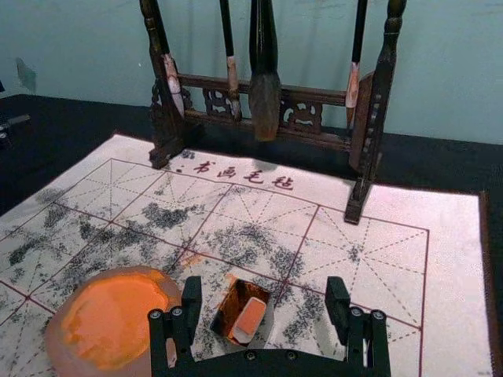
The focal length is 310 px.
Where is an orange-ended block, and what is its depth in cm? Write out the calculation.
Pixel: (249, 316)
Edge pixels: (237, 342), (259, 299)
Span in pixels = √((259 − 237)² + (342 − 299)²) = 48 px
Physical span ≈ 2.5 cm
Distance from the camera = focal length × physical span / span in pixels = 310 × 2.5 / 48 = 16.1 cm
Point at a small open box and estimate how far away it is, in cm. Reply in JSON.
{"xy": [229, 310], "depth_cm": 20.0}
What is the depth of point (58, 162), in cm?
44.4
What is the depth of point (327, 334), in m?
0.217
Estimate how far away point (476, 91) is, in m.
0.343
